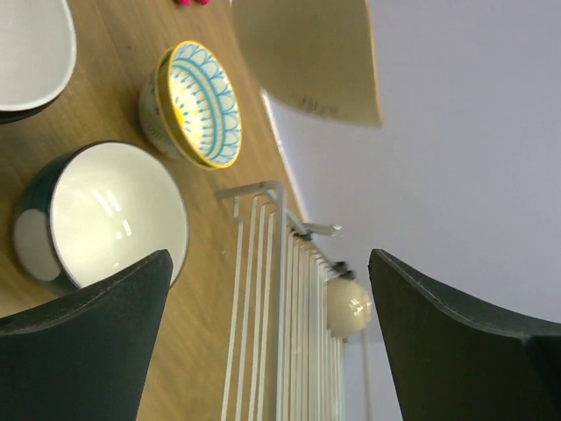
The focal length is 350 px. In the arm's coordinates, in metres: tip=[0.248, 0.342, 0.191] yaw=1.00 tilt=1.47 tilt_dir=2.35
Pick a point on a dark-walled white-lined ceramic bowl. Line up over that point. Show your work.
Dark-walled white-lined ceramic bowl: at (110, 215)
Going straight down, the gripper lands at: (21, 297)
Offset right in the picture ~ 0.029 m
Offset up in the picture ~ 0.064 m
Picture right, in the arm's axes = (cos(yaw), sin(yaw)) = (cos(1.00), sin(1.00)) = (0.540, 0.841)
Picture up, in the arm's axes = (-sin(yaw), cos(yaw)) = (-0.841, 0.540)
Move = offset right * picture right + offset up * picture up = 0.029 * (0.540, 0.841) + 0.064 * (-0.841, 0.540) = (-0.038, 0.059) m
Goal = tip + move = (0.248, 0.342) + (-0.038, 0.059) = (0.210, 0.401) m
Distance to move = sqrt((-0.038)**2 + 0.059**2) = 0.070 m
Lined up already (within 0.02 m)? 0.070 >= 0.02, so no
